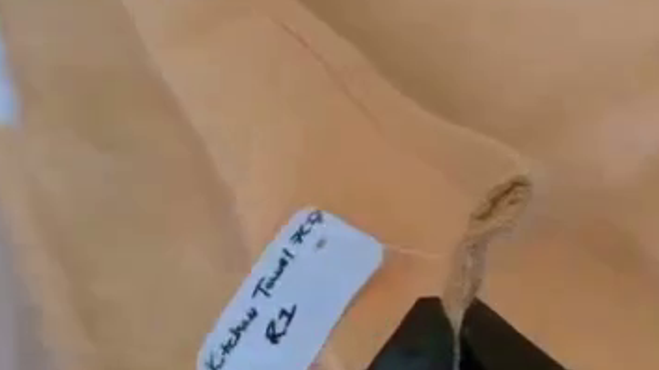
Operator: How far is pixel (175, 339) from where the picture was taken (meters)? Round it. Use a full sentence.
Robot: Pixel (175, 339) sits 0.21 meters from the camera.
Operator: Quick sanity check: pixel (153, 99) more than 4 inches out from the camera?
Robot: Yes.
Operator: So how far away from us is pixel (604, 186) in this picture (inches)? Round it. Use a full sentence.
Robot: Pixel (604, 186) lies at roughly 8 inches from the camera.
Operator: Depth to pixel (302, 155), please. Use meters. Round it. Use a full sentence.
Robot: The distance between the lens and pixel (302, 155) is 0.22 meters.
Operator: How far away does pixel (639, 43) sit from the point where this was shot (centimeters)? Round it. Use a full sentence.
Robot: In this image, the depth of pixel (639, 43) is roughly 21 centimeters.
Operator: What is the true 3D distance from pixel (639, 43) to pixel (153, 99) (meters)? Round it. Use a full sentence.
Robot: The estimated distance from pixel (153, 99) to pixel (639, 43) is 0.18 meters.
